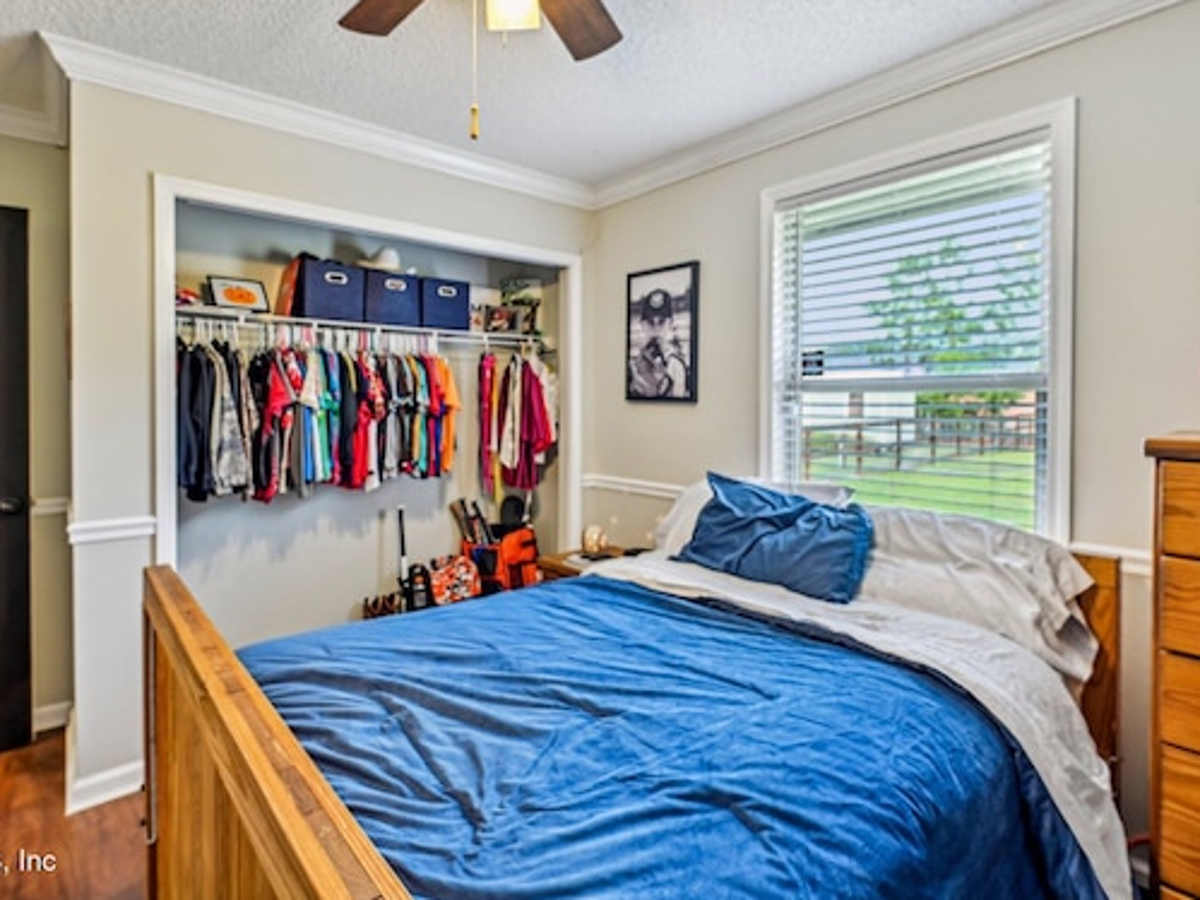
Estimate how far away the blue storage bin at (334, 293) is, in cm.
307.0
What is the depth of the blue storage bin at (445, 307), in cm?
347.3
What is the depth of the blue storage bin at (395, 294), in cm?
327.5
